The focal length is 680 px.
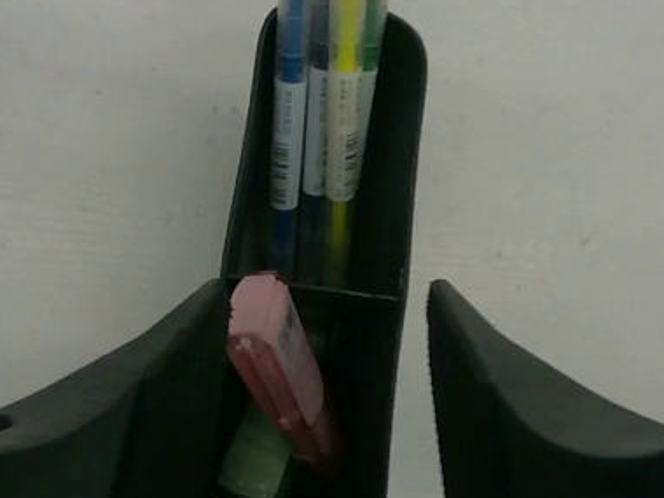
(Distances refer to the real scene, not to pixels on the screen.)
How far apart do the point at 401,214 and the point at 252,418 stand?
73 mm

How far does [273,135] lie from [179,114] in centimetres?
8.6

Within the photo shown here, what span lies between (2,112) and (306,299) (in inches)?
6.54

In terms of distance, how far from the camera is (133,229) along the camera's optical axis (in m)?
0.279

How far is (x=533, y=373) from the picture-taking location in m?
0.104

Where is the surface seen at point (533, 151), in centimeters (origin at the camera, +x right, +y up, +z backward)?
(9.5, 4.6, -31.5)

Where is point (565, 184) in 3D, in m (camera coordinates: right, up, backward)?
(0.110, 0.030, -0.315)

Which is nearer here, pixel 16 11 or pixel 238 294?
pixel 238 294

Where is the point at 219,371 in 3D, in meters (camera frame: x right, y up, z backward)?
(-0.023, -0.025, -0.144)

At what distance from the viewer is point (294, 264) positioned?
0.797 feet

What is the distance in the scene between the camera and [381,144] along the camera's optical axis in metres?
0.226

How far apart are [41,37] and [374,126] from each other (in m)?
0.153

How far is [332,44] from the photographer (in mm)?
196

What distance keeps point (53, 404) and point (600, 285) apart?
27.3cm

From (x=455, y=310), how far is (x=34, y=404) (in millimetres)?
80

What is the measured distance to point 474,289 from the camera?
0.300 meters

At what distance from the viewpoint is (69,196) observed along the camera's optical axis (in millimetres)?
276

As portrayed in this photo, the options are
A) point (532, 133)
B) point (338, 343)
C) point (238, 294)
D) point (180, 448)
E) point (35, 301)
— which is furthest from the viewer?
point (532, 133)

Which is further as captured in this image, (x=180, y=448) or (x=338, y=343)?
(x=338, y=343)

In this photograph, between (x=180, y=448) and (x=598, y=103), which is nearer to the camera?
(x=180, y=448)

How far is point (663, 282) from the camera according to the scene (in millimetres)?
316

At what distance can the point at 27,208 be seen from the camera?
0.896 ft

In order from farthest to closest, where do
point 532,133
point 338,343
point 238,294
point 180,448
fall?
point 532,133, point 338,343, point 238,294, point 180,448
